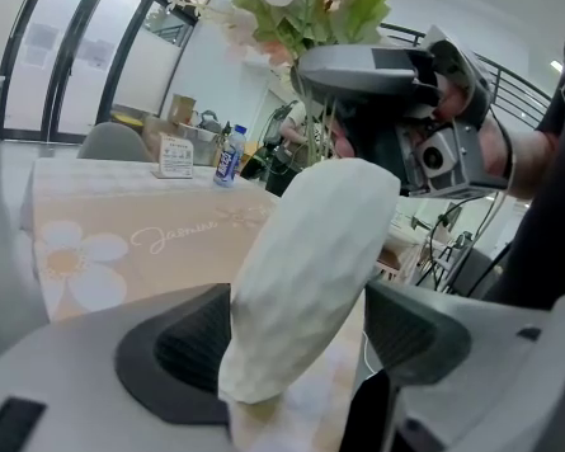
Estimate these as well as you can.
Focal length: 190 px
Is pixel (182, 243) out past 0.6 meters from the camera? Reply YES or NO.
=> NO
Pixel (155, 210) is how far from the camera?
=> 0.35 meters
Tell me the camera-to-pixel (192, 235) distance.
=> 0.34 meters
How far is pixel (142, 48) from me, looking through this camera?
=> 1.86 meters
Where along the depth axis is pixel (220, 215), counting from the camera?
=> 0.45 meters
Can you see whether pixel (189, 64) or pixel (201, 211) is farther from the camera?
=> Pixel (189, 64)
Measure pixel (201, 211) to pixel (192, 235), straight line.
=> 0.10 meters
